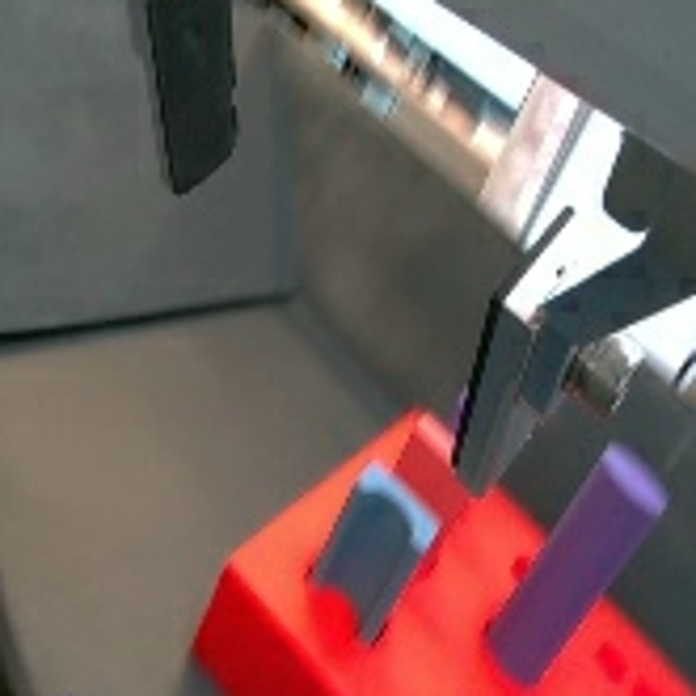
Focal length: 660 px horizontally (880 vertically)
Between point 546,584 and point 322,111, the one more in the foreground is point 546,584.
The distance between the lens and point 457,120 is 197.8 cm.
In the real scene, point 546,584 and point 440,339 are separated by 26.9 cm, point to point.
